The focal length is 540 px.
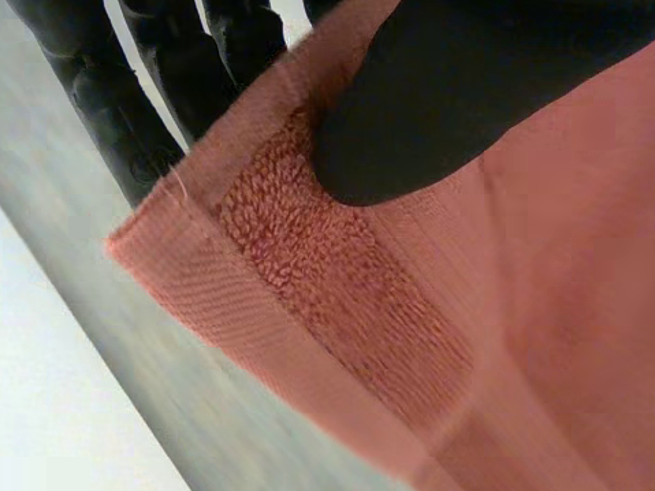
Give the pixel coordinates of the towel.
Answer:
(528, 341)

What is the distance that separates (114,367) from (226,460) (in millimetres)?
182

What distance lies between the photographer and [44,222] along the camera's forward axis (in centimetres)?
70.1

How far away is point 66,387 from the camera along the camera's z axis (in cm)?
62.1

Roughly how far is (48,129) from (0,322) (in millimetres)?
261

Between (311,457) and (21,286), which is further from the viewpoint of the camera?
(21,286)

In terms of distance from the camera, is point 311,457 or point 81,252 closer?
point 311,457

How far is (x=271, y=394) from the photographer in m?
0.60

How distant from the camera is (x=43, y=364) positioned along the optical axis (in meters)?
0.62

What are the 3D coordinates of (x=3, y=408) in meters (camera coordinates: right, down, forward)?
(-0.353, 0.177, 0.577)

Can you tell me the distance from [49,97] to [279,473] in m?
0.56

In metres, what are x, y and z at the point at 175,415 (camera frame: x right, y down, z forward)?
(-0.174, 0.194, 0.617)

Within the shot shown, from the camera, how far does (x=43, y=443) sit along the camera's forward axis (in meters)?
0.57

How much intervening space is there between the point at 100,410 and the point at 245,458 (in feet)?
0.60

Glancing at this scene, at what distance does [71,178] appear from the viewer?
693 mm

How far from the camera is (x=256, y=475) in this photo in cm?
58.2

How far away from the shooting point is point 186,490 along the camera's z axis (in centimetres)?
61.2
